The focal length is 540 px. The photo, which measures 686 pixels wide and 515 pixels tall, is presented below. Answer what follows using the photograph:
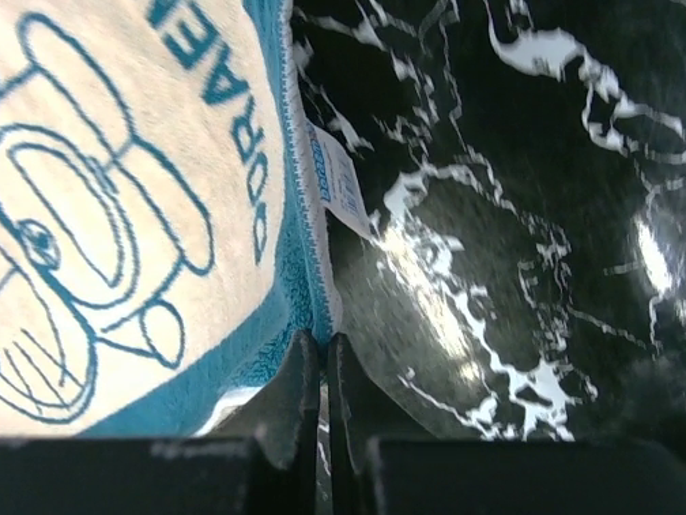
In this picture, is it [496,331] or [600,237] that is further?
[496,331]

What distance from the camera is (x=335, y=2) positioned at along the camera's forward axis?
0.746 ft

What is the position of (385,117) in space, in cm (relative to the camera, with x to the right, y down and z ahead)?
(1.9, -6.2, 23.8)

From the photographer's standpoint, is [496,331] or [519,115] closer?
[519,115]

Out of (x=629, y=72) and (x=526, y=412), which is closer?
(x=629, y=72)

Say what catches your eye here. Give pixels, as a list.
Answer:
- white label (339, 185)

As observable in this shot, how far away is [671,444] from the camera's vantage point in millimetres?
248

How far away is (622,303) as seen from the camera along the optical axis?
23.2 cm

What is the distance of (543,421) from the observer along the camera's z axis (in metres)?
0.268

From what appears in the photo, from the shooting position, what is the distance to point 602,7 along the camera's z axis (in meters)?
0.194

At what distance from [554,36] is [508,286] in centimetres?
10.7

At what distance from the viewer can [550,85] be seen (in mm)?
210

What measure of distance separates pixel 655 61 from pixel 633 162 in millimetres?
37

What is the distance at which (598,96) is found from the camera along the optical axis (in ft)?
0.674

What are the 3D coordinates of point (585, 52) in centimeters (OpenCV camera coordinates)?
(9.0, -7.6, 20.1)

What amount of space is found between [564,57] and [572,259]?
0.271ft

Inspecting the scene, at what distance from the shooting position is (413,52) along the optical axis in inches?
8.81

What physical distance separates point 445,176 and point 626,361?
4.61 inches
